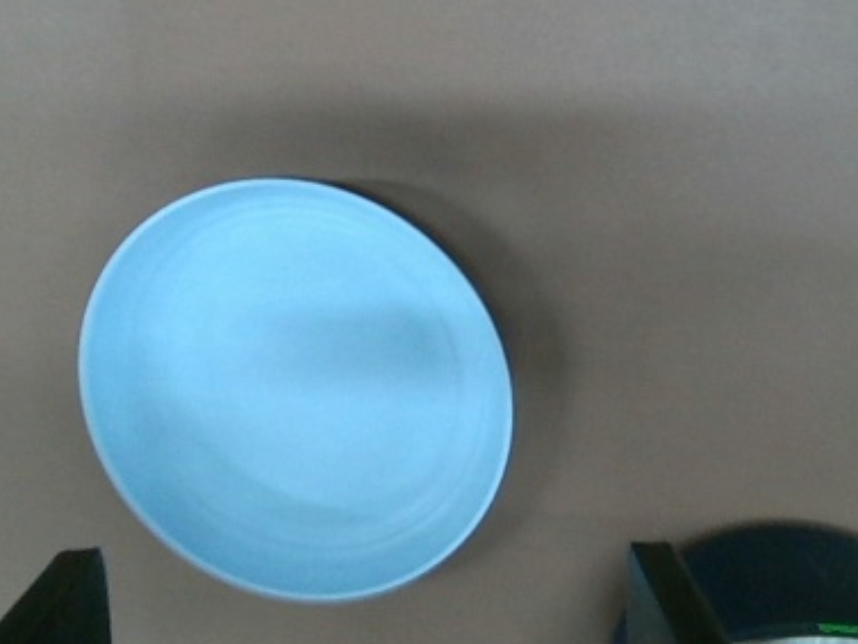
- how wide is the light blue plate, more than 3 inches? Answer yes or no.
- Yes
